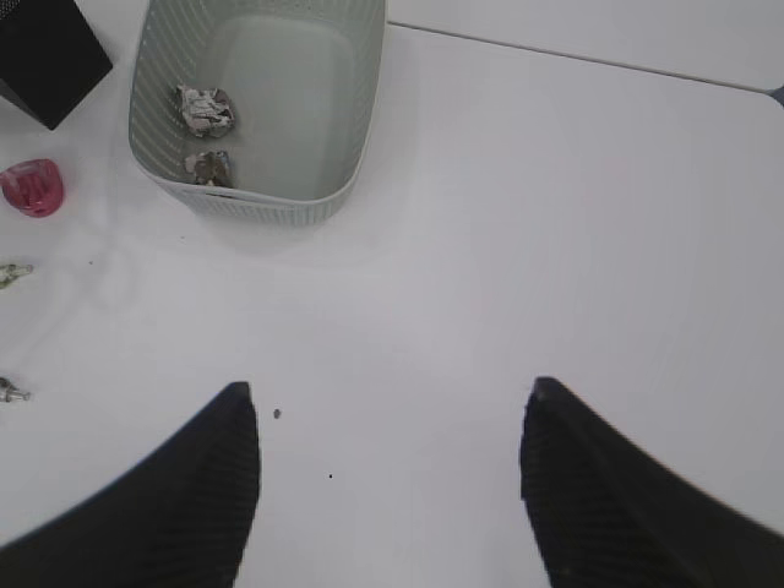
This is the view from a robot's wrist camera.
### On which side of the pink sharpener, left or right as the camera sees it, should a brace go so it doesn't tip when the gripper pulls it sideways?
right

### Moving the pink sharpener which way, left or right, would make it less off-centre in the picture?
right

